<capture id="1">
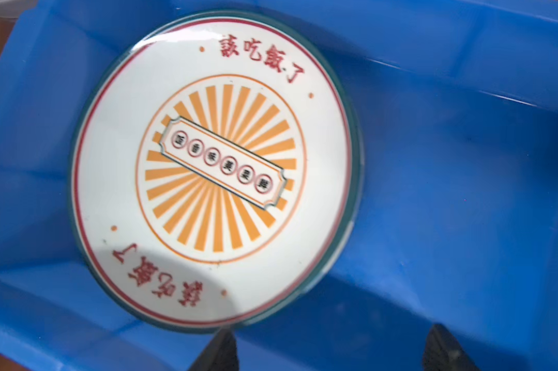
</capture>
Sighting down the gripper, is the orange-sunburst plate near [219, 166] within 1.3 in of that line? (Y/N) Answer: N
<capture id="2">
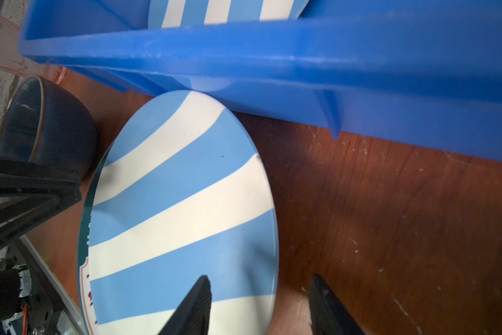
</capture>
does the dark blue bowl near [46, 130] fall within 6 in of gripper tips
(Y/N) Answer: N
